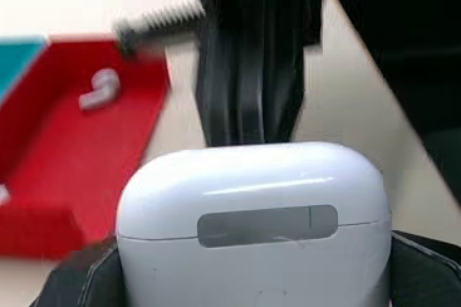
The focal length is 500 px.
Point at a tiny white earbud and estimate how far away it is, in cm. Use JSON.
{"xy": [106, 83], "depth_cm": 35.5}
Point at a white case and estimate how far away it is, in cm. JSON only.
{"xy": [254, 248], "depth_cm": 8.7}
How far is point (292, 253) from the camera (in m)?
0.09
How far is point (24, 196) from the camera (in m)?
0.29
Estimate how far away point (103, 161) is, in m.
0.30
